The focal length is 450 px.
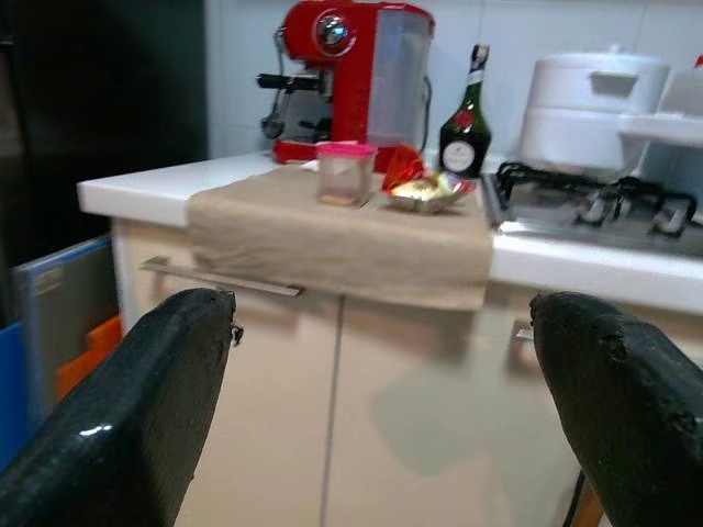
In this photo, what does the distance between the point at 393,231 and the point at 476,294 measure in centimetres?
10.1

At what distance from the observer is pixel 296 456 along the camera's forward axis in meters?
0.586

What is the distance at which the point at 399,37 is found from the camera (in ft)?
2.376

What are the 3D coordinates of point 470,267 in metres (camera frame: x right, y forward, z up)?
(0.115, 0.425, -0.008)

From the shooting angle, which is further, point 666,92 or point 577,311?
point 666,92

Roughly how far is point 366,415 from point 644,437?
50.3 centimetres

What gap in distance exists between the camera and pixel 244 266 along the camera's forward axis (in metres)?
0.492

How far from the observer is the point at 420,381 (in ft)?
1.656

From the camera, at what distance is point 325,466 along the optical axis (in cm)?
57.9

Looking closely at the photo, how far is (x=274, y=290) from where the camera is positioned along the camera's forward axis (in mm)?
497

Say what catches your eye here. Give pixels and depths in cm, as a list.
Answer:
- cabinet doors (364,407): 53.6 cm

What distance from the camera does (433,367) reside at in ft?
1.622

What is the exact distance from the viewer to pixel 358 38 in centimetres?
72.3

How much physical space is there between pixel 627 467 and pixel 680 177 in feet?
2.673

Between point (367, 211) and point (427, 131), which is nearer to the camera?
point (367, 211)

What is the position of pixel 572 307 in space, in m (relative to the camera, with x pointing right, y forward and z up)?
(0.043, 0.086, -0.010)

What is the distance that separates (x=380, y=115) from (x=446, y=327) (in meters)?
0.425

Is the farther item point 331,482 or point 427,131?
point 427,131
